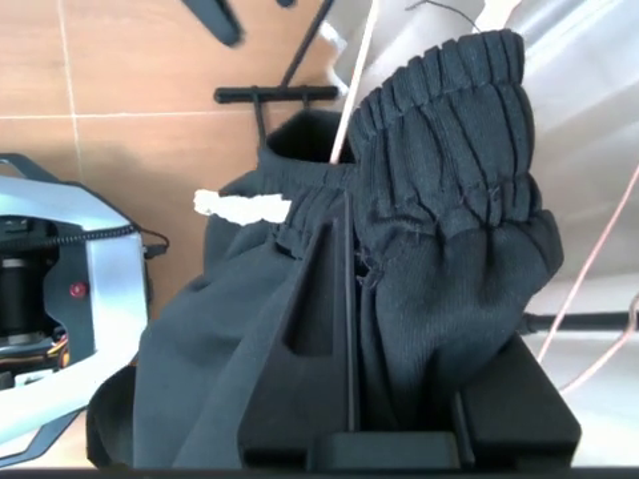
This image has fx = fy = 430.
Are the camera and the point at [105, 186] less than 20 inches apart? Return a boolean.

False

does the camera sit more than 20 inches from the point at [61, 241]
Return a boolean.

True

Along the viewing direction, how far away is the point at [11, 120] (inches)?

About 43.8 inches.

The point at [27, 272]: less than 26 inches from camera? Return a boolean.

False

